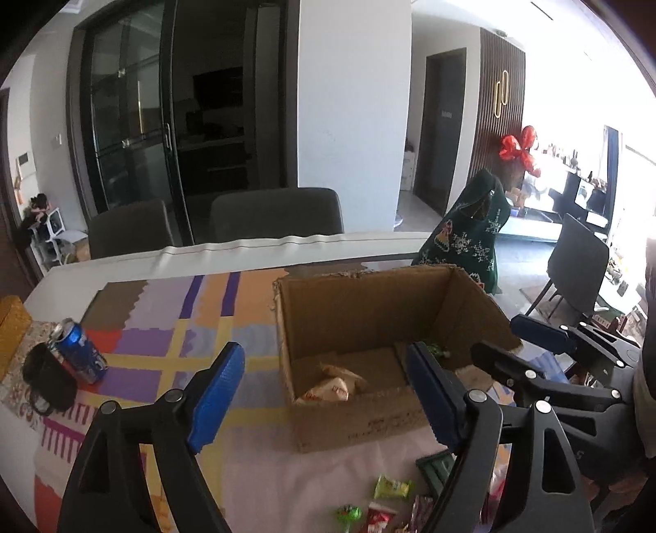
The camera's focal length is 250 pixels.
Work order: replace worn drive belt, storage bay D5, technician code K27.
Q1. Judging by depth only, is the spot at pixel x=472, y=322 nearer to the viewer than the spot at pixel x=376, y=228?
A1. yes

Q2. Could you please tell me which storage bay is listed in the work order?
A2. D5

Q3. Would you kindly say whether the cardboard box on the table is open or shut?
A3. The cardboard box is open at the top.

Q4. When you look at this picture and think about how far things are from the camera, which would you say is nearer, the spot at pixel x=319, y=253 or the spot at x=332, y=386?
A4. the spot at x=332, y=386

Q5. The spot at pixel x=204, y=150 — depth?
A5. 265.6 cm

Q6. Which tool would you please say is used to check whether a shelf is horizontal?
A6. A spirit level

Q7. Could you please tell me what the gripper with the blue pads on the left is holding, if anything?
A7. Nothing, it's empty.

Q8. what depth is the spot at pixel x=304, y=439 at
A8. 20.0 cm

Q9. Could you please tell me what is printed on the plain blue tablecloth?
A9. The tablecloth is multicoloured, not plain blue.

